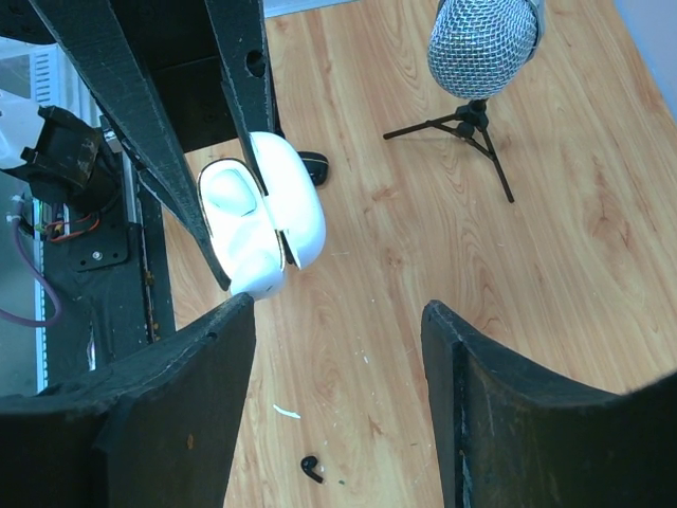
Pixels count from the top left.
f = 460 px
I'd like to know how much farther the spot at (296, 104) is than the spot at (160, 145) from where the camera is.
Just about 46.9 centimetres.
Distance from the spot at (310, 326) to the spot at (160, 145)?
About 39.7 centimetres.
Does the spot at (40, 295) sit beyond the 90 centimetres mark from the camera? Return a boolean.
false
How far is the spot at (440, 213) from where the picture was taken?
I'd estimate 57.9 centimetres.
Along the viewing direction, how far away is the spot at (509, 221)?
57.2 centimetres or so.
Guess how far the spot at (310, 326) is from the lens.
About 54.2 centimetres from the camera.
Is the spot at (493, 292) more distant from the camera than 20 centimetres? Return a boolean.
true
